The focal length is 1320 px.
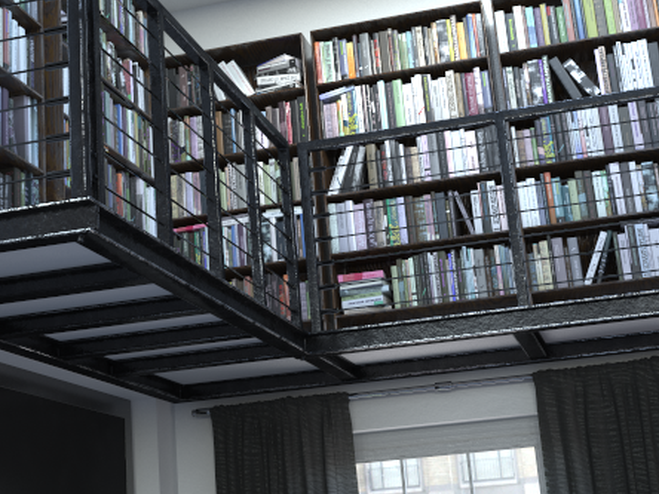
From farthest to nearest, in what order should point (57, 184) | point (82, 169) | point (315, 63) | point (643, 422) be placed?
point (315, 63), point (643, 422), point (57, 184), point (82, 169)

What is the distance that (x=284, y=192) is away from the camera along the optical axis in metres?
5.54

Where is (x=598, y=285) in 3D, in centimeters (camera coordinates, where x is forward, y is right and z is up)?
(589, 119, -17)

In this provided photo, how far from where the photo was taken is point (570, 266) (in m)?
5.95

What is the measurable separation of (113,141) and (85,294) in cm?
120

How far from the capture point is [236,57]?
264 inches

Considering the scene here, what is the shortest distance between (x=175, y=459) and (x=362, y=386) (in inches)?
38.9

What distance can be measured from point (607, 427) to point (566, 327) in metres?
0.89

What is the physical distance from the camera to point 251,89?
6.52 metres

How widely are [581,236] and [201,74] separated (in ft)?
7.72

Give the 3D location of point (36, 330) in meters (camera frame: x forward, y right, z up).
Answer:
(4.57, -1.02, -0.29)

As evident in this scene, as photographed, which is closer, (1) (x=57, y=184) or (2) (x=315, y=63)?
(1) (x=57, y=184)

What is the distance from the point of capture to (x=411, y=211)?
6193mm

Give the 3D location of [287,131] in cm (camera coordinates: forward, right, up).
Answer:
(643, -21, 57)

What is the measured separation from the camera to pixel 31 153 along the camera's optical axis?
4.64m

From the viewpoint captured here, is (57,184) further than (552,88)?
No

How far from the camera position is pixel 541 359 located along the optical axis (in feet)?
19.9

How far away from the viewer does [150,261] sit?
3.73m

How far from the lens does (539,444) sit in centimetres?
620

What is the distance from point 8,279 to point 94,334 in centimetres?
105

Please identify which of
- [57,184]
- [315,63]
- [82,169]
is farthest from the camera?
[315,63]

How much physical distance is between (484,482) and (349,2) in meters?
2.50

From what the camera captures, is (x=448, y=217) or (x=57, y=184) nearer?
(x=57, y=184)
